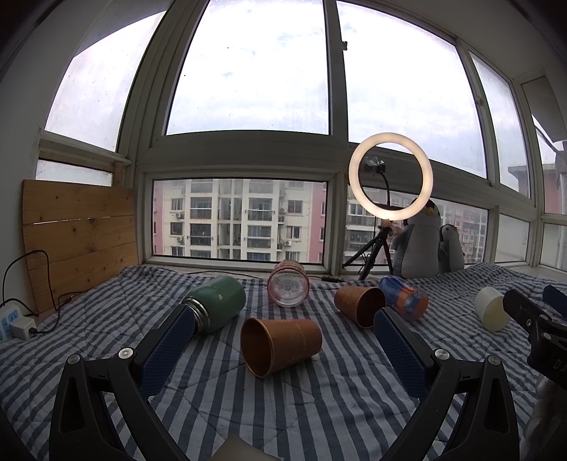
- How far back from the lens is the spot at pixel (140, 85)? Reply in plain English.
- The spot at pixel (140, 85) has a depth from the camera of 541 mm.
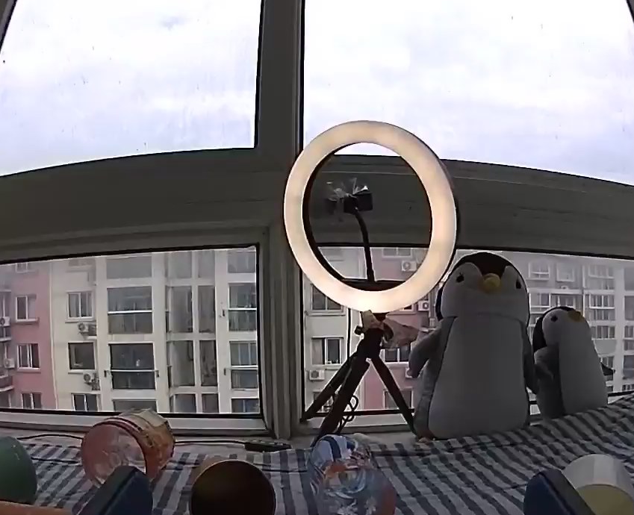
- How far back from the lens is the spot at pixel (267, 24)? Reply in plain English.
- The spot at pixel (267, 24) has a depth from the camera of 780 mm.
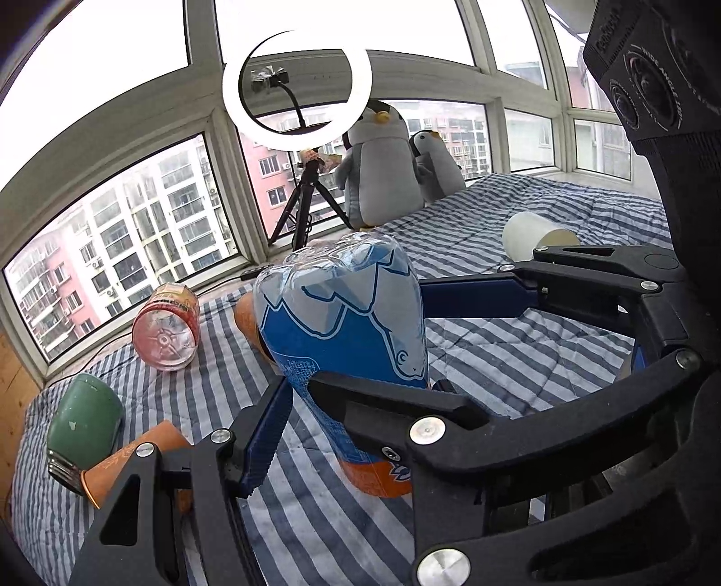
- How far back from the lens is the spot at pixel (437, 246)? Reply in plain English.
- The spot at pixel (437, 246) has a depth from the camera of 418 mm.
